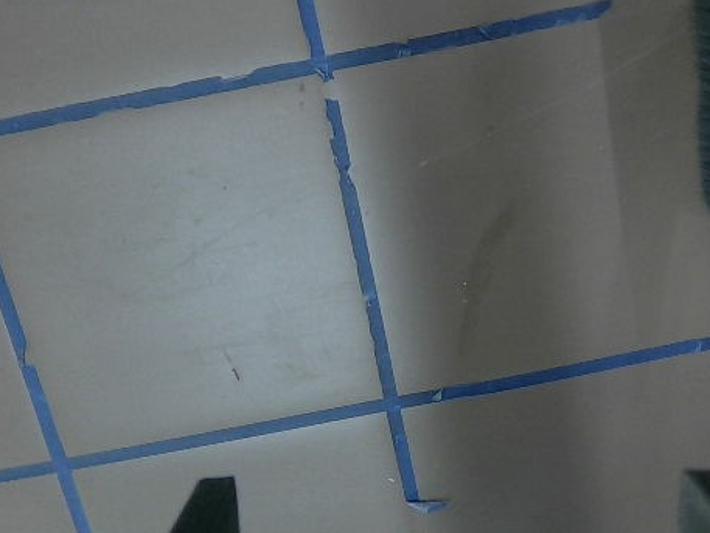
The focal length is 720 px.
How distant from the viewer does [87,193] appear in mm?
480

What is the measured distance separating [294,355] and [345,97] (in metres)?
0.18

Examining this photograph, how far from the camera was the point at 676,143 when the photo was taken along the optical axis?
45.7cm

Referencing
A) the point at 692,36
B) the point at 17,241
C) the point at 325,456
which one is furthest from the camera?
the point at 325,456

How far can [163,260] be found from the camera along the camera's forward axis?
49.3 centimetres

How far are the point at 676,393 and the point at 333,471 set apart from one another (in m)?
0.26

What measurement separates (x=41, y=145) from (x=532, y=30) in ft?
1.05

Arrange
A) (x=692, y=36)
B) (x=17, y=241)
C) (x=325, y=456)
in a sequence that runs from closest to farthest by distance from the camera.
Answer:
1. (x=692, y=36)
2. (x=17, y=241)
3. (x=325, y=456)

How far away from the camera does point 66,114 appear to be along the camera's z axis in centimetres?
46.5

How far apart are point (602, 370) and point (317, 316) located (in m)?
0.21

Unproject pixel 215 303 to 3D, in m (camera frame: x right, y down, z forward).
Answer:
(-0.095, 0.025, 0.501)

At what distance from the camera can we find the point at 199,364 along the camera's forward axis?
51.5 cm

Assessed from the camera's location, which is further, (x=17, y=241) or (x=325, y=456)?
(x=325, y=456)

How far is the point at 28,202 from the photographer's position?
0.48m

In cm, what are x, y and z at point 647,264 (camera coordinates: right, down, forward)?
(20.0, -0.1, 48.2)

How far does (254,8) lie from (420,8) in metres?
0.10

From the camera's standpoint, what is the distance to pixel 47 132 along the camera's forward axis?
0.47 meters

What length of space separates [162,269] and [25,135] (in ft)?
0.40

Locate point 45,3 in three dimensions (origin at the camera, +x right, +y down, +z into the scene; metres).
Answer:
(-0.189, -0.161, 0.445)

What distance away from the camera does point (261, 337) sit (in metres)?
0.51

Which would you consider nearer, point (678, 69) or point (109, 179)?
point (678, 69)

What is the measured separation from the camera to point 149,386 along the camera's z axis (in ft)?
1.71

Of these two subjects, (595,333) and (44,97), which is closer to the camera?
(44,97)
